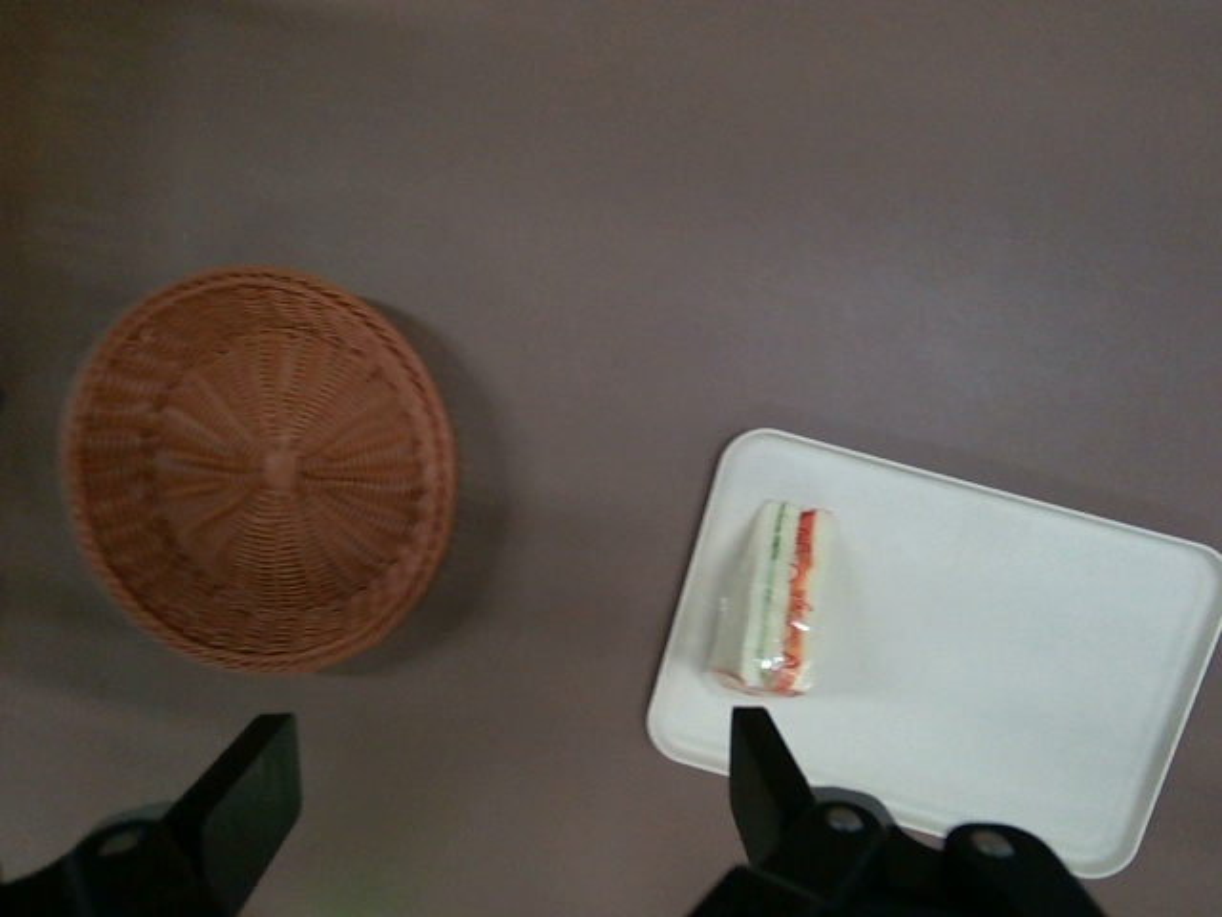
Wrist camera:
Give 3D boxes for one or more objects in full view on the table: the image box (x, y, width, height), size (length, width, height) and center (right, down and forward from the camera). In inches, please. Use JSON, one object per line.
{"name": "brown wicker basket", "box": [63, 267, 393, 405], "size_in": [11.1, 11.1, 2.1], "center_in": [-9.8, 0.4, 21.9]}

